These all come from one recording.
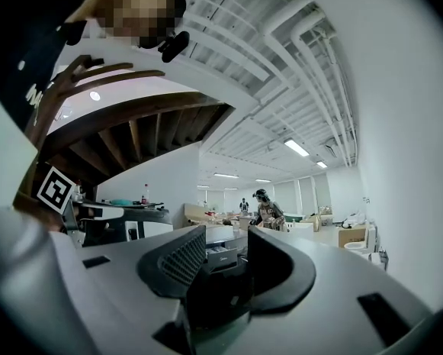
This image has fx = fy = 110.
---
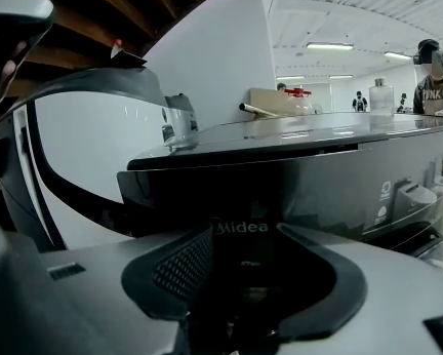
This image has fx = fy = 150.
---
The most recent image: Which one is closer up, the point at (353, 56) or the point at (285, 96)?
the point at (285, 96)
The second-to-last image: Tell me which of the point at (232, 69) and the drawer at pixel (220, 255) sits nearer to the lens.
the drawer at pixel (220, 255)
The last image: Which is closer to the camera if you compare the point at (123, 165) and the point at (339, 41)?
the point at (123, 165)
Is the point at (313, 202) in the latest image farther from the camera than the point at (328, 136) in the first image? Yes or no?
no
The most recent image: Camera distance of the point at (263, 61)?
3.9 ft
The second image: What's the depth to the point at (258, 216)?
0.3 ft
